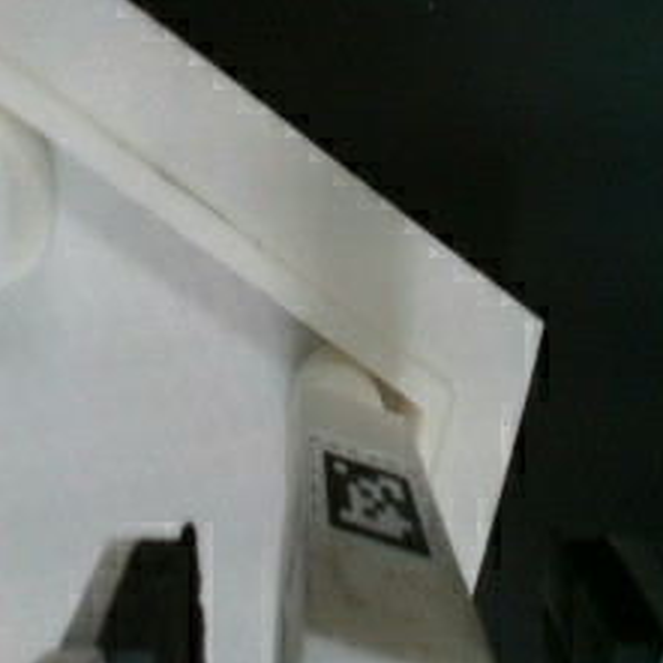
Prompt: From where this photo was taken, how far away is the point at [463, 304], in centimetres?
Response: Maybe 13.8 centimetres.

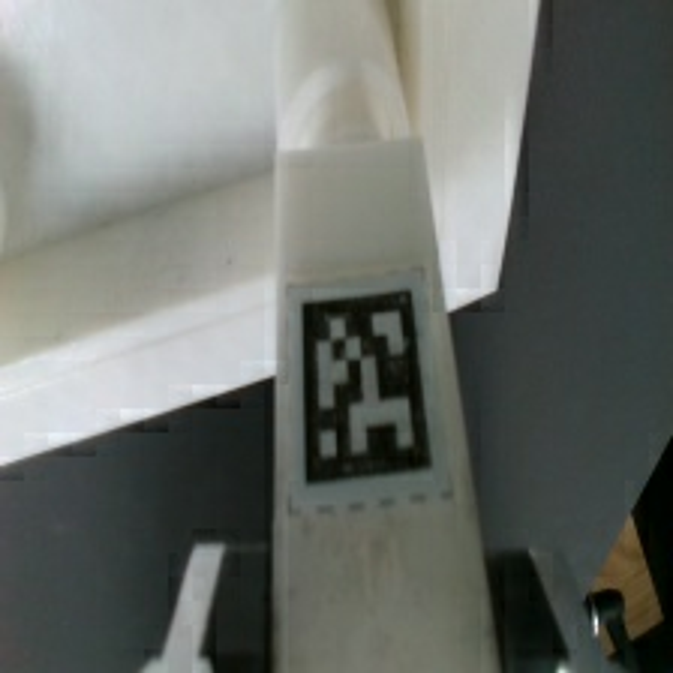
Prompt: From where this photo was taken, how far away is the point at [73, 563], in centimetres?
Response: Maybe 26.6 centimetres.

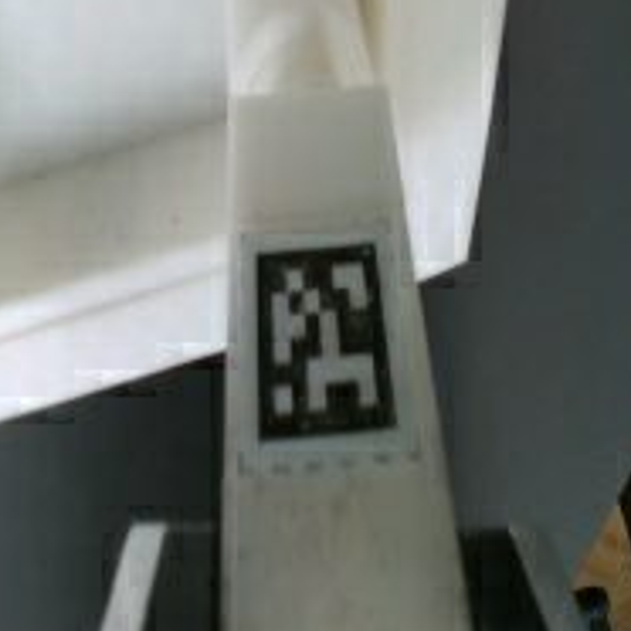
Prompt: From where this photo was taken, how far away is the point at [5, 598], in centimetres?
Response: Maybe 29.4 centimetres.

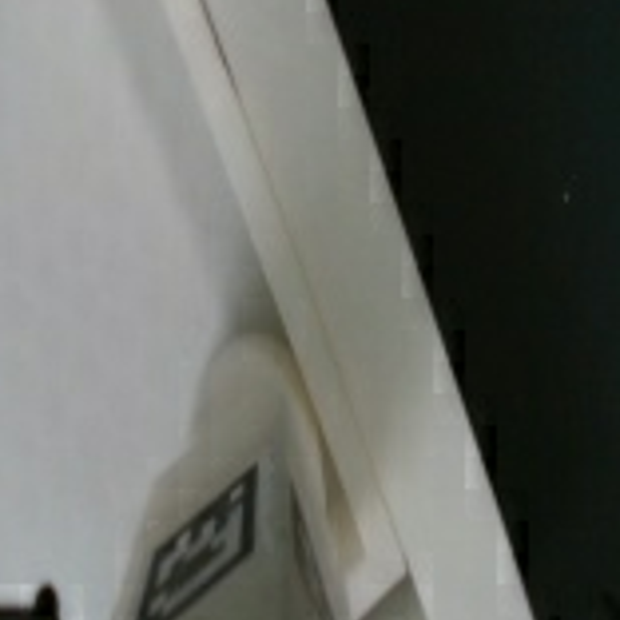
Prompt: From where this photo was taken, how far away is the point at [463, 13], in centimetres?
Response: Maybe 15.4 centimetres.

